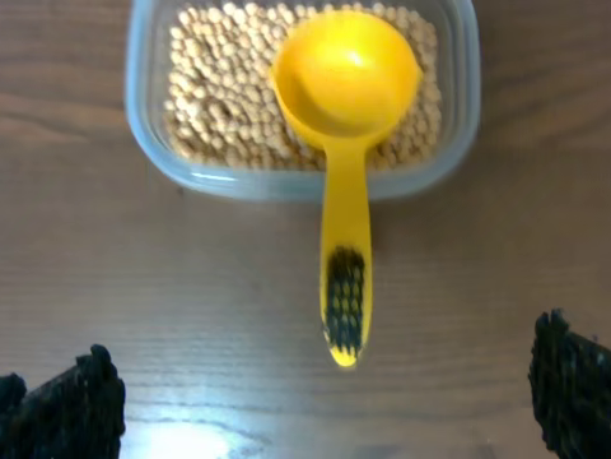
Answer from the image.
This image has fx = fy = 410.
Is the scoop at pixel [345, 88] nearer to the camera than pixel [421, 378], or the other way round? Reply in plain English.
=> Going with the scoop at pixel [345, 88].
Find the distance between the beans at pixel [213, 88] and the camera. Give it in cm. Reply in plain English.
=> The beans at pixel [213, 88] sits about 20.9 cm away.
From the viewpoint of this shot, is pixel [264, 415] under 48 cm away? True or false?
=> True
Pixel [381, 268] further away than the tub at pixel [149, 145]? True or false?
=> True
Find the distance between pixel [130, 323] and the camera. Give it in cm. Reply in plain English.
=> Its depth is about 24.7 cm.
How far does the camera sit from pixel [4, 184] in cm? Reply in plain English.
=> It's roughly 25.3 cm from the lens.
Is pixel [69, 409] or is pixel [270, 309] the farther one from the camera? Reply in plain English.
=> Pixel [270, 309] is further.
